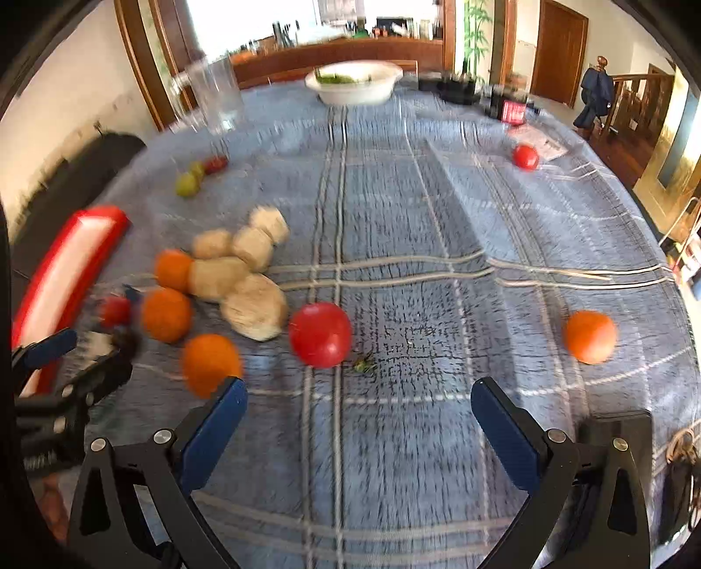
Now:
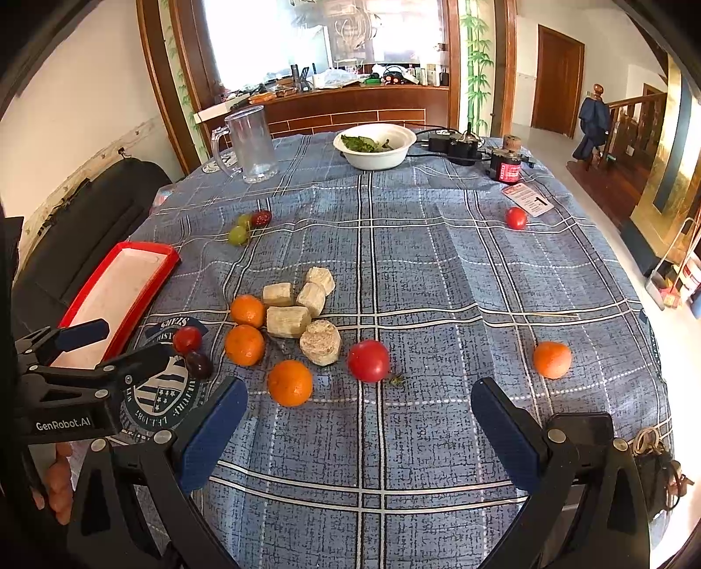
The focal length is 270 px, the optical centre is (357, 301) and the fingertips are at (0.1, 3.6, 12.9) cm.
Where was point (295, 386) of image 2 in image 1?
[212, 368]
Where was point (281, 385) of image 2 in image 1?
[195, 367]
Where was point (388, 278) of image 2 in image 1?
[359, 218]
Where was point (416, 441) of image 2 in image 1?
[392, 459]
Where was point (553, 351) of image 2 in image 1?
[594, 325]
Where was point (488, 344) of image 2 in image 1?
[503, 310]
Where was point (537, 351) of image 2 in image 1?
[569, 323]
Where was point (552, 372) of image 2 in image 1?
[590, 354]
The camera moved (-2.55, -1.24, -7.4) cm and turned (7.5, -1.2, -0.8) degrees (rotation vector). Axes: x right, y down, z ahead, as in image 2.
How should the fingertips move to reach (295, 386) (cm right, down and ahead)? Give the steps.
Match in image 1: (212, 368)
Lens distortion: too large to triangulate
Estimated depth ≈ 18.5 cm
Right of the camera ≈ -4.5 cm
Down from the camera ≈ 6.2 cm
From the fingertips = (right, down, depth) − fingertips = (-4.5, 6.2, 18.5) − (0.1, 3.6, 12.9) = (-4.6, 2.6, 5.6) cm
Would closing now pinch that exact spot? no
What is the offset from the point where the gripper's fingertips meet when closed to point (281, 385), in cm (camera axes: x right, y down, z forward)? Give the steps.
Match in image 1: (195, 367)
Lens distortion: too large to triangulate
Estimated depth ≈ 18.5 cm
Right of the camera ≈ -5.6 cm
Down from the camera ≈ 6.2 cm
From the fingertips = (right, down, depth) − fingertips = (-5.6, 6.2, 18.5) − (0.1, 3.6, 12.9) = (-5.7, 2.6, 5.6) cm
Would closing now pinch that exact spot? no
